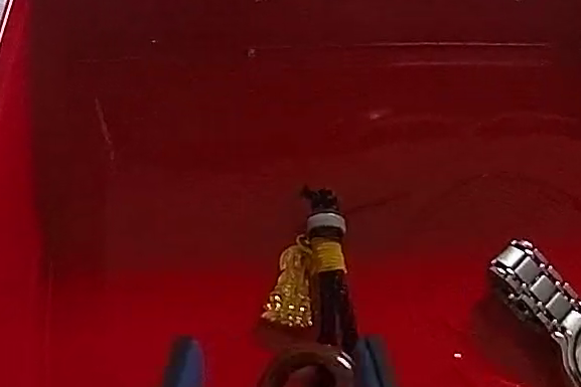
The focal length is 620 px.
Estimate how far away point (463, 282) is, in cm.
18.4
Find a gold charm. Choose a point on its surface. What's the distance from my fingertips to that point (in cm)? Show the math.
Where the fingertips would meet: at (277, 370), depth ≈ 13.1 cm
Gold charm: at (288, 306), depth ≈ 17.2 cm
Ahead = object depth - fingertip depth = 17.2 - 13.1 = 4.1 cm
Right of the fingertips ≈ 0.3 cm
Down from the fingertips ≈ -0.8 cm
Distance = √(ahead² + right² + down²) = √(4.1² + 0.3² + (-0.8)²) = 4.2 cm
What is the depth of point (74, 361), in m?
0.163
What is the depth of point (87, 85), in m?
0.208
